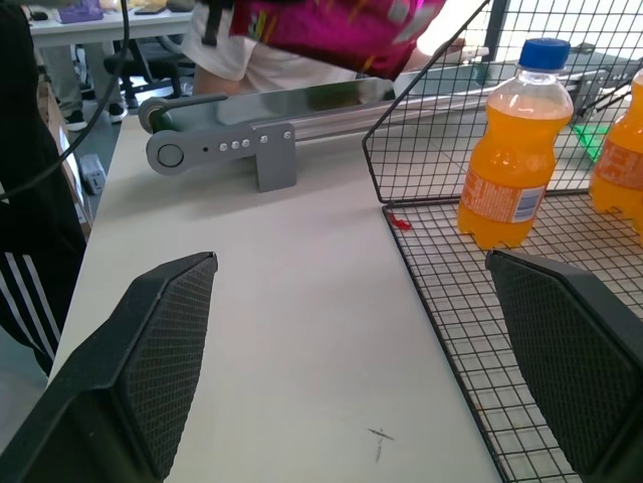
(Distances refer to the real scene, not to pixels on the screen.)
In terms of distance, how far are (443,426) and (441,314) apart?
0.09m

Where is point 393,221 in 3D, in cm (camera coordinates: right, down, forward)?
(7.3, -1.6, 37.3)

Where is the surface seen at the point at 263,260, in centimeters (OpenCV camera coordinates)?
(-4.4, 1.7, 33.3)

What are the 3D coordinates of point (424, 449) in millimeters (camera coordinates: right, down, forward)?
(58, 112, 209)

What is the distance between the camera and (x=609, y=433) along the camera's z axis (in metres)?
0.06

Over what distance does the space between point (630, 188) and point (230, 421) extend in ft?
1.27

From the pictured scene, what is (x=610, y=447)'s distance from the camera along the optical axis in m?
0.06

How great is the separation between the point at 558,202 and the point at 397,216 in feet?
0.56

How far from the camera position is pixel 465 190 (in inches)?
13.07

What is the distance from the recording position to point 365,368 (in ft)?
0.81

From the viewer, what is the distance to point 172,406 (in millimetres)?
71

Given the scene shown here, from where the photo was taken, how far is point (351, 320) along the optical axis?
27.9cm

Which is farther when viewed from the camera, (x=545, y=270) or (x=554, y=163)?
(x=554, y=163)

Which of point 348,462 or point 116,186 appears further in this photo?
point 116,186

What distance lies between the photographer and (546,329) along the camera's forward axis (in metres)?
0.08

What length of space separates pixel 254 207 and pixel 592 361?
13.92 inches

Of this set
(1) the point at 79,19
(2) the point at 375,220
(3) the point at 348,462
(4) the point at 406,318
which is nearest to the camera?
(3) the point at 348,462

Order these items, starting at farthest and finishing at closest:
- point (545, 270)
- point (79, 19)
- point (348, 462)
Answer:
point (79, 19) > point (348, 462) > point (545, 270)

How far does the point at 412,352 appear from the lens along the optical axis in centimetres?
25.8

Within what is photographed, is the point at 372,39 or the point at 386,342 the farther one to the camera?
the point at 372,39

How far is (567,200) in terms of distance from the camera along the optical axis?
0.41 m

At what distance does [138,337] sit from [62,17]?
137.5 cm

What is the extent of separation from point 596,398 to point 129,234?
1.224 feet
